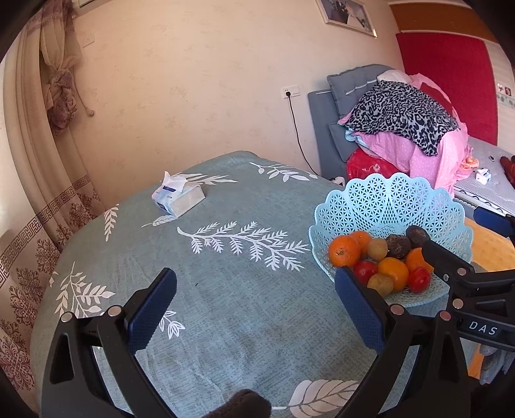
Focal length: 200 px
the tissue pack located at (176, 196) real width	87 mm
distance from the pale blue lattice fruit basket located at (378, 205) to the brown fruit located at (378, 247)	110 mm
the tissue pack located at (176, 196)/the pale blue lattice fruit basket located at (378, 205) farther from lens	The tissue pack
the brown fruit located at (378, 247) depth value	186 mm
